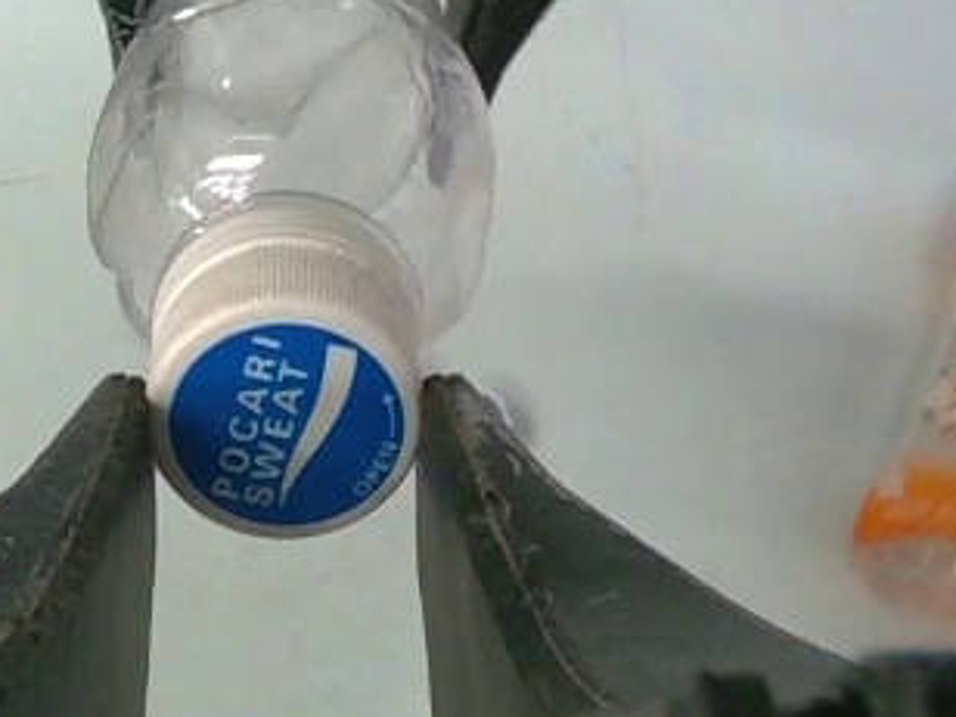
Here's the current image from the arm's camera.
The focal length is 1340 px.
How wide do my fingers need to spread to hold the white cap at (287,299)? Width-wise, the white cap at (287,299) comes in at 3cm.
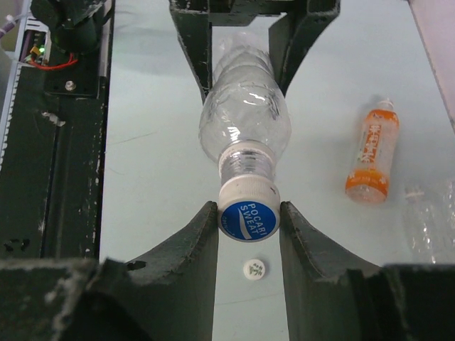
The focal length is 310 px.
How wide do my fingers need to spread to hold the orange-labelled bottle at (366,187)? Width-wise, the orange-labelled bottle at (366,187) comes in at 6cm.
